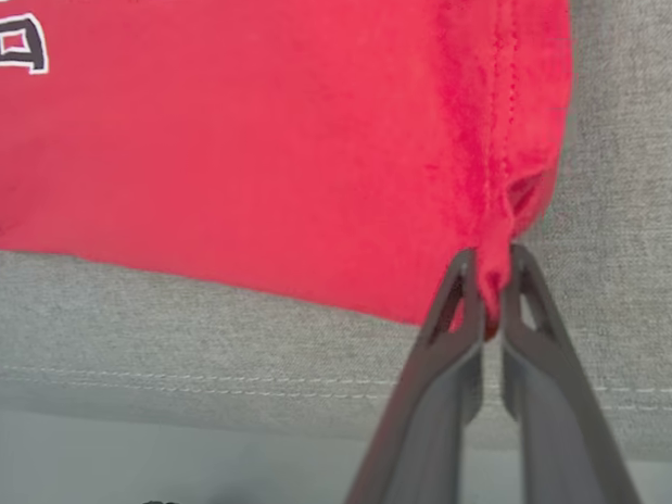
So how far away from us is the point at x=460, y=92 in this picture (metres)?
0.145 metres
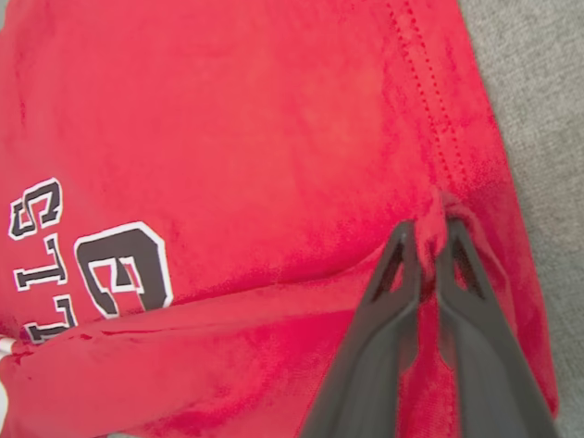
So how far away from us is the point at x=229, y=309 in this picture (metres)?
0.174 metres
